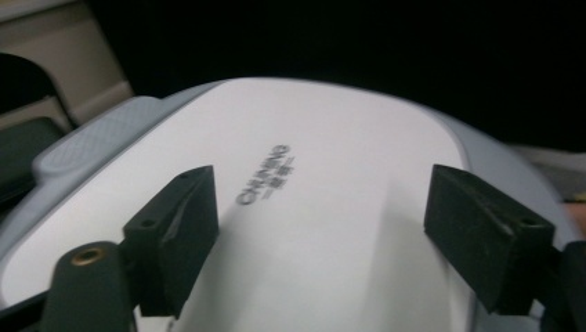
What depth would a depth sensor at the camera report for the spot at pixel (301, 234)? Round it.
0.11 meters.
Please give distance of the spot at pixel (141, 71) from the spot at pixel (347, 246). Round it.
1.54 meters.
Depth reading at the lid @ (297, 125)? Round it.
0.16 meters.
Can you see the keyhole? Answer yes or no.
No.
